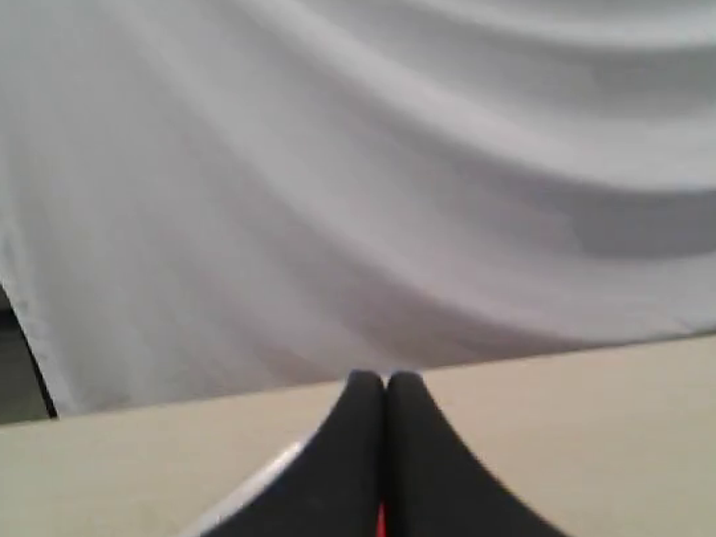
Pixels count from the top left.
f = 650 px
[request] How far back is the point at 224,195 relative to the point at 281,497, as seen by the camera?
[reply] It's 73.0 cm farther away.
[request] Compute the depth of the point at 381,414 in camera coordinates.
[reply] It's 9.9 cm away.
[request] Tell me: the point at 508,419 or the point at 279,165, which is nearer the camera?
[reply] The point at 508,419.
[request] From this vantage point, how far off is the point at 255,358?
[reply] Somewhere near 87.5 cm.
[request] What depth does the camera see the point at 371,443 at?
[reply] Approximately 9.1 cm.
